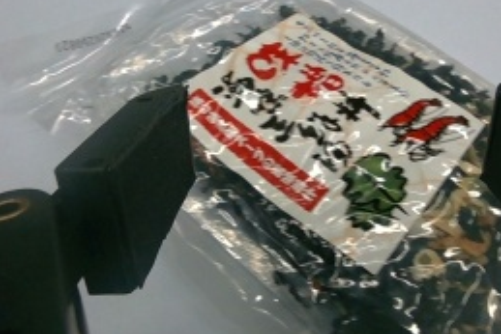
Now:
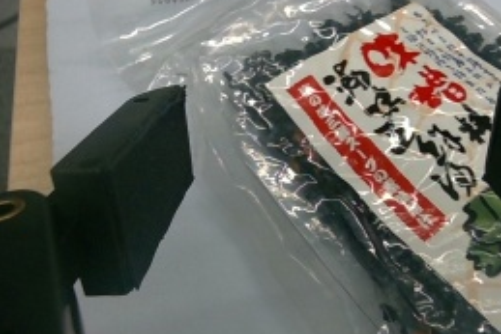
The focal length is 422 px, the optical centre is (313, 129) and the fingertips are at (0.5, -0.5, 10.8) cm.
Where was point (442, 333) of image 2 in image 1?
[325, 285]
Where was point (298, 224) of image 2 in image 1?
[199, 219]
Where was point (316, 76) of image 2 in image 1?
[205, 88]
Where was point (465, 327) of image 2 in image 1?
[345, 276]
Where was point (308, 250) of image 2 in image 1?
[207, 238]
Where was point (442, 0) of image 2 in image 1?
[326, 9]
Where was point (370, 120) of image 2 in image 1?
[256, 118]
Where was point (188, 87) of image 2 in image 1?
[96, 116]
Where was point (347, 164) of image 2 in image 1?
[237, 158]
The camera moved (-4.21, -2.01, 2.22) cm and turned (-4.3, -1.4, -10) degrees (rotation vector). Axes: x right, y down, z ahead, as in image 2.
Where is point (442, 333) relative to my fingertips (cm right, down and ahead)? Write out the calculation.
In image 1: (325, 285)
Lens distortion: small
Corrected for the turn = (325, 285) rotated by (4.3, 1.4, 10) degrees = (311, 251)
Parallax in x = 311 - 442 = -131 px
Pixels from centre = 311 - 313 = -2 px
Depth = (focal length * move right - pixels from centre * move ahead) / parallax = (422 * (-4.21) - (-2) * 2.22) / (-131) = (-1776.62 - (-4.44)) / (-131) = -1772.18 / (-131) = 13.5 cm
Right of the camera = (x - centre x) * depth / focal length = (442 - 313) * 13.5 / 422 = 4.1 cm
Down from the camera = (y - centre y) * depth / focal length = (333 - 129) * 13.5 / 422 = 6.5 cm
From the fingertips = (right, down, depth) - fingertips = (4.1, 6.5, 13.5) - (0.5, -0.5, 10.8) = (3.6, 7.0, 2.7) cm
Would the fingertips close on that exact spot? no
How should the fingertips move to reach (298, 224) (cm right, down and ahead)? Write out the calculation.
In image 1: (199, 219)
Lens distortion: small
Corrected for the turn = (199, 219) rotated by (4.3, 1.4, 10) degrees = (200, 166)
Parallax in x = 200 - 298 = -98 px
Pixels from centre = 200 - 313 = -113 px
Depth = (focal length * move right - pixels from centre * move ahead) / parallax = (422 * (-4.21) - (-113) * 2.22) / (-98) = (-1776.62 - (-250.86)) / (-98) = -1525.76 / (-98) = 15.6 cm
Right of the camera = (x - centre x) * depth / focal length = (298 - 313) * 15.6 / 422 = -0.6 cm
Down from the camera = (y - centre y) * depth / focal length = (224 - 129) * 15.6 / 422 = 3.5 cm
From the fingertips = (right, down, depth) - fingertips = (-0.6, 3.5, 15.6) - (0.5, -0.5, 10.8) = (-1.1, 4.0, 4.8) cm
Would the fingertips close on that exact spot? no
